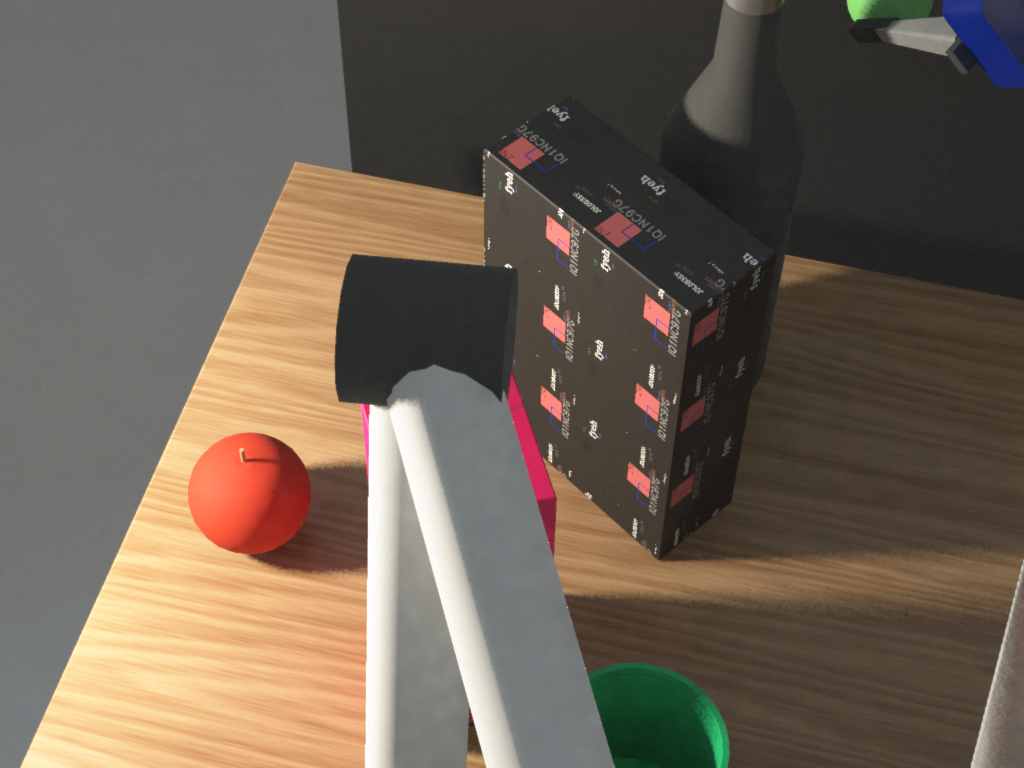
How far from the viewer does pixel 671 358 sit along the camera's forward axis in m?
0.892

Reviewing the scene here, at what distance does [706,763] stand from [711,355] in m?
0.200

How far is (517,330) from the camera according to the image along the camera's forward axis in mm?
1005

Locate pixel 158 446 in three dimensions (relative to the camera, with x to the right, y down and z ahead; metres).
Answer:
(-0.418, 0.074, 2.161)

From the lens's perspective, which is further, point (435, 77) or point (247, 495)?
point (435, 77)

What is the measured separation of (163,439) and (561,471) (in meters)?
1.191

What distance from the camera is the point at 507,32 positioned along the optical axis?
1.259m

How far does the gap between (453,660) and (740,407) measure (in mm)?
329

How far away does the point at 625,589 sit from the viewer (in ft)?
3.335

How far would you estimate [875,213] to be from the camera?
4.283 feet

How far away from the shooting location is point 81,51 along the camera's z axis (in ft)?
8.455

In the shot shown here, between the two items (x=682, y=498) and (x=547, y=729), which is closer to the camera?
(x=547, y=729)

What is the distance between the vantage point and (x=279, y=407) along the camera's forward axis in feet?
3.582

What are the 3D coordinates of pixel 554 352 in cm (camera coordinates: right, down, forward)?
(2.3, -1.7, 98.5)

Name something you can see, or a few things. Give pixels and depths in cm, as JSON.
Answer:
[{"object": "box", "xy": [626, 320], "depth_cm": 90.6}]

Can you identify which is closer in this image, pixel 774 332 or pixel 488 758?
pixel 488 758

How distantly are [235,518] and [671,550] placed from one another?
0.802 feet

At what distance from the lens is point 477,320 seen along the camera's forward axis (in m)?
0.611
